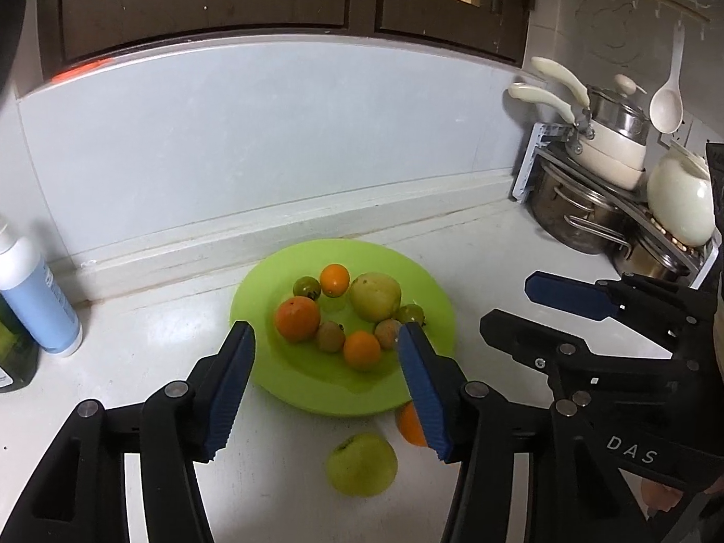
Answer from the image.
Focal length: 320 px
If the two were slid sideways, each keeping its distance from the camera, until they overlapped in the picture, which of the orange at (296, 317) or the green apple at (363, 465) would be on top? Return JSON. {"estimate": "the green apple"}
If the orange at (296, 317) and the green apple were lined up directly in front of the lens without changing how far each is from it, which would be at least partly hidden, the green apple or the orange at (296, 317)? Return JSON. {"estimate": "the orange"}
